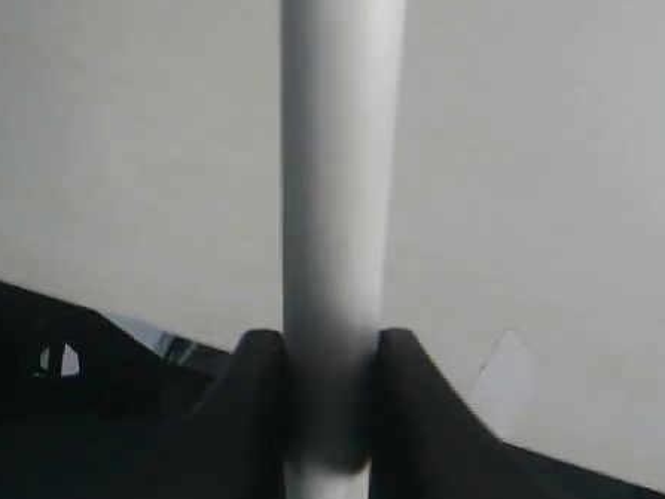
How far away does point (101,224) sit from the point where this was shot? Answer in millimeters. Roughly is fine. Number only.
227
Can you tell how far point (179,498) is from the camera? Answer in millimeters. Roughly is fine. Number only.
74
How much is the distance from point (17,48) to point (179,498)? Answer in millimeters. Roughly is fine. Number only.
164
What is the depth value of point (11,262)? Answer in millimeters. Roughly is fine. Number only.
233
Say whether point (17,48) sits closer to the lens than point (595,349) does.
Yes.
